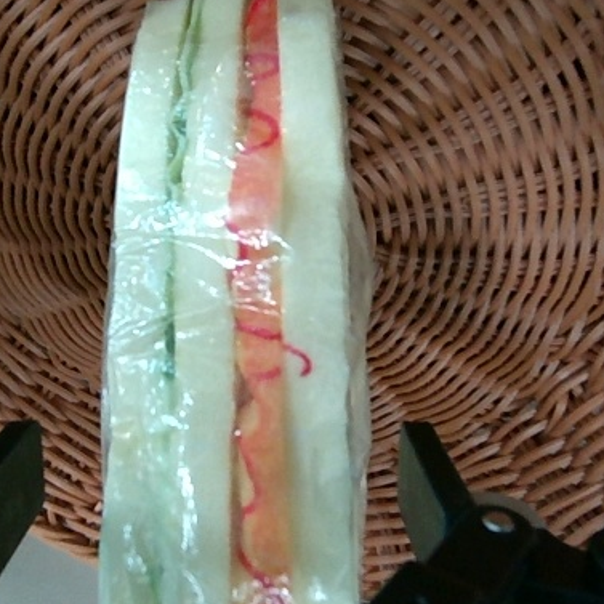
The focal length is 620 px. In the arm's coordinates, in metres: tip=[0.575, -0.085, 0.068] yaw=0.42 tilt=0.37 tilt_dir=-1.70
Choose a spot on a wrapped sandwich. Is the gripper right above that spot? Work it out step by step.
Wrapped sandwich: at (236, 319)
Where the gripper would land: (269, 308)
Gap right in the picture ≈ 0.009 m (measured parallel to the ground, though from here the point appears left of the landing spot)
Gap up in the picture ≈ 0.050 m
Picture right, in the arm's axes = (cos(yaw), sin(yaw)) = (cos(0.42), sin(0.42)) = (0.913, 0.408)
Picture up, in the arm's axes = (-sin(yaw), cos(yaw)) = (-0.408, 0.913)
Move = gap right × picture right + gap up × picture up = 0.009 × (0.913, 0.408) + 0.050 × (-0.408, 0.913) = (-0.012, 0.049) m
Goal = tip + move = (0.575, -0.085) + (-0.012, 0.049) = (0.563, -0.036) m
Distance to move = √((-0.012)² + 0.049²) = 0.050 m
Lined up (within 0.02 m)? 0.050 ≥ 0.02, so no
